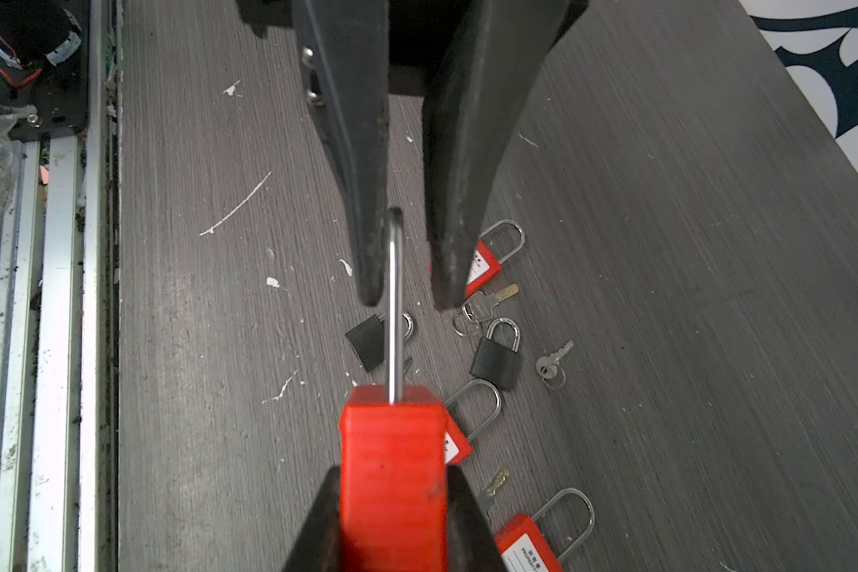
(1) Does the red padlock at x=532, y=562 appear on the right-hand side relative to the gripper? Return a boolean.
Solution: true
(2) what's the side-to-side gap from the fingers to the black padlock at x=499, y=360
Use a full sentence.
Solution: The off-center distance of the black padlock at x=499, y=360 from the gripper centerline is 84 millimetres right.
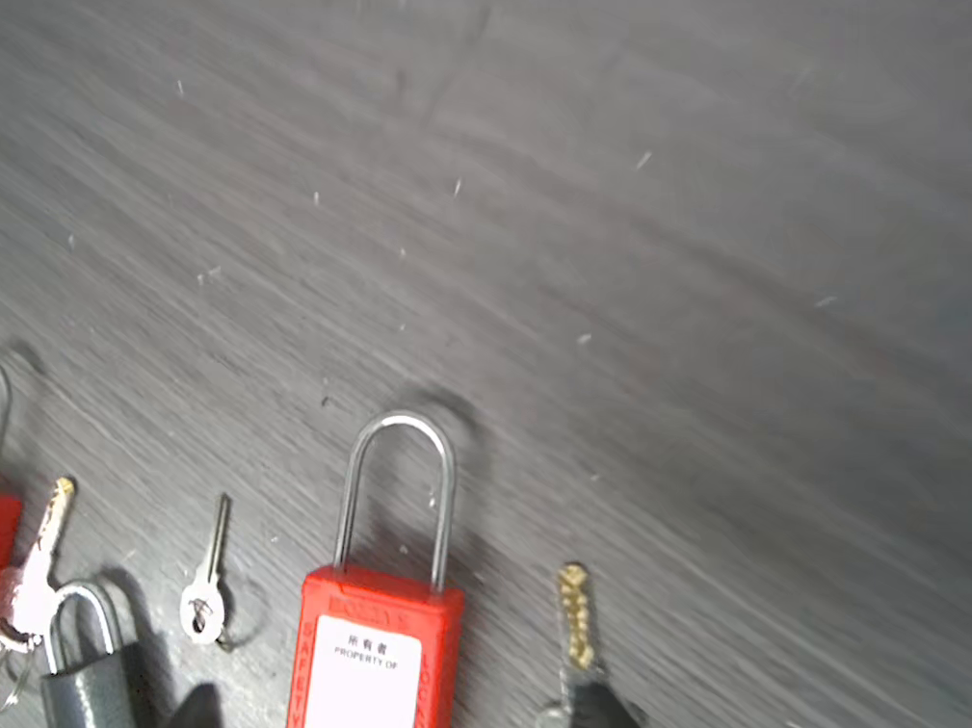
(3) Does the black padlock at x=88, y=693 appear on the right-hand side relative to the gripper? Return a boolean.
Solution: false
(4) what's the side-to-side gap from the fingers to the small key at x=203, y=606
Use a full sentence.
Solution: The off-center distance of the small key at x=203, y=606 from the gripper centerline is 57 millimetres left.
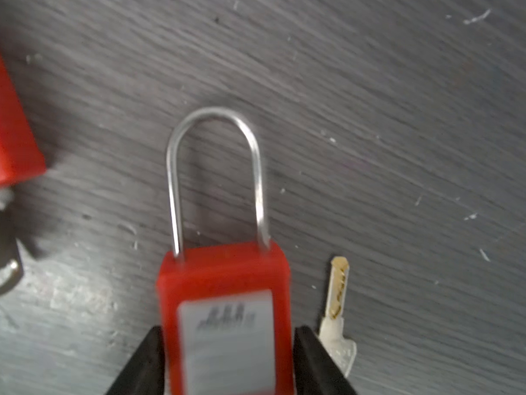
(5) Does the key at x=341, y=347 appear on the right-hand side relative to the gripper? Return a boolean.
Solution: true
